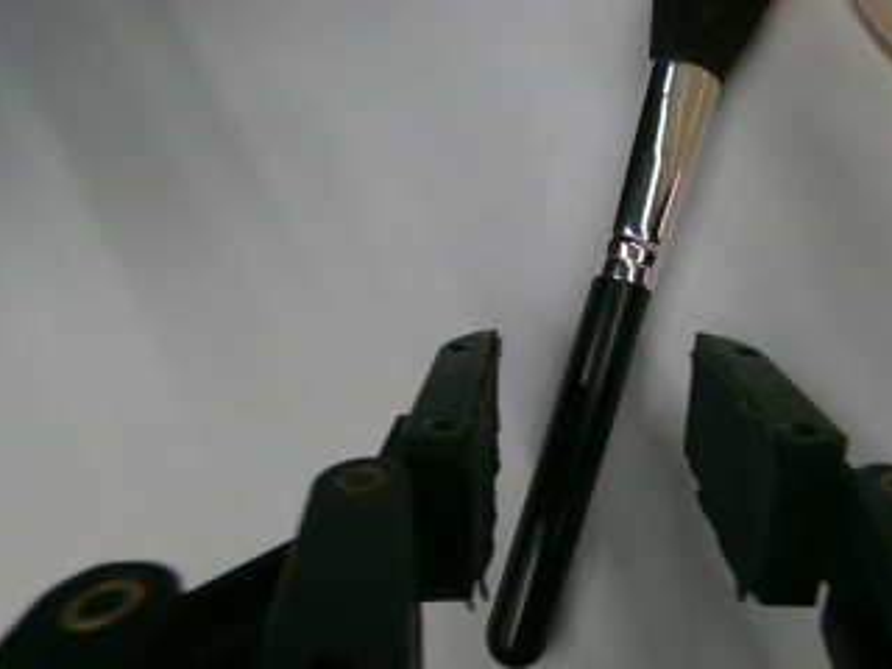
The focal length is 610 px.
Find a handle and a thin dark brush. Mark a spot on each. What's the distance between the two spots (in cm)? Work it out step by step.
Handle: pixel (558, 494), depth ≈ 11.3 cm
Thin dark brush: pixel (701, 29), depth ≈ 12.0 cm
Gap in the image plane ≈ 9.5 cm
Depth gap = 12.0 − 11.3 = 0.7 cm
Total distance = √(gap in the image plane² + depth gap²) = √(9.5² + 0.7²) = 9.5 cm
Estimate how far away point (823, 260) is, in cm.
12.1
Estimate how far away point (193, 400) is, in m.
0.135
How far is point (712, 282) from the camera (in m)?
0.123
